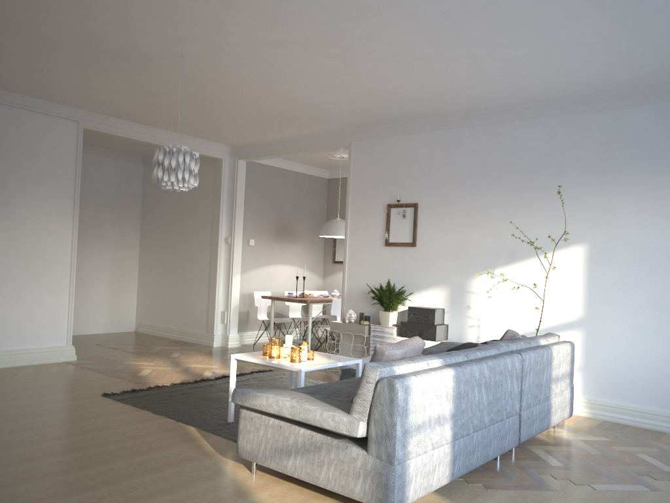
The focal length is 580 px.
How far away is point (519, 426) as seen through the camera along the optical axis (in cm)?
377

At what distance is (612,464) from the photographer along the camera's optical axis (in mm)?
3764

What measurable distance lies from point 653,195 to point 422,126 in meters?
2.36

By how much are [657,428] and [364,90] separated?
3742 millimetres

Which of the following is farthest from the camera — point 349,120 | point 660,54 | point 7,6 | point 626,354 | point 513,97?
point 349,120

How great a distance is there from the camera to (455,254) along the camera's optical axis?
5.91 m

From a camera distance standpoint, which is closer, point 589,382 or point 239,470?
point 239,470

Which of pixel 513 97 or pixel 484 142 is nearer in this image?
pixel 513 97

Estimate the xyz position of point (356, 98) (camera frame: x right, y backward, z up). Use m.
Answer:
(0.20, -5.48, 1.53)

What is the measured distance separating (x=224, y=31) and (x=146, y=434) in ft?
9.23

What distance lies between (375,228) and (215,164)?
2.88 metres

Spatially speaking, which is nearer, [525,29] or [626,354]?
[525,29]

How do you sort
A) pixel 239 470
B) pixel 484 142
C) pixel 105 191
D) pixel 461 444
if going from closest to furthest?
pixel 461 444 < pixel 239 470 < pixel 484 142 < pixel 105 191

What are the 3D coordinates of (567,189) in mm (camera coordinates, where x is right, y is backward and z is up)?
(2094, -5224, 639)

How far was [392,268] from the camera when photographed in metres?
6.38

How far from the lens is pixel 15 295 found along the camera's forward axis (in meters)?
6.02

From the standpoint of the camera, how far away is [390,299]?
20.0ft

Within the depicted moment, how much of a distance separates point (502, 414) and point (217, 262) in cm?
532

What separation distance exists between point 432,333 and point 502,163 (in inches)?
70.7

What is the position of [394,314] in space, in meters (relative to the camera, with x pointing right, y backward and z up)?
(0.63, -6.13, -0.57)

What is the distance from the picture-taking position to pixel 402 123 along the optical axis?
247 inches

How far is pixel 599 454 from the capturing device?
397 cm

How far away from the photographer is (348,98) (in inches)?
216
